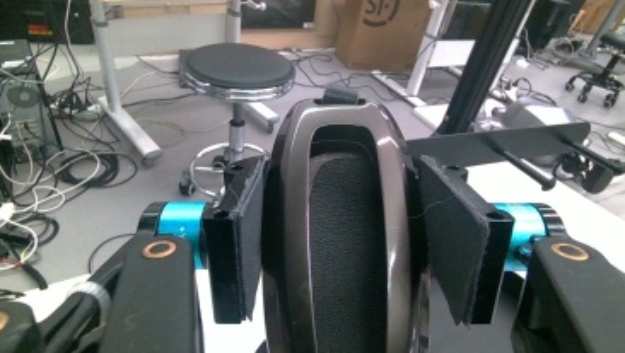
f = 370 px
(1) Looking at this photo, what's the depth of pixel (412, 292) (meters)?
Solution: 0.09 m.
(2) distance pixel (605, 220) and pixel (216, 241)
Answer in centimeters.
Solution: My estimate is 61 cm.
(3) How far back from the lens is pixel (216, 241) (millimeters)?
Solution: About 78 mm.
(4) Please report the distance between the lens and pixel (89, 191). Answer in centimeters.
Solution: I'd estimate 126 cm.
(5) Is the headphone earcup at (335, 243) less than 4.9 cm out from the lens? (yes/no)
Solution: no
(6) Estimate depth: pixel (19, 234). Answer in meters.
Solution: Roughly 1.07 m.
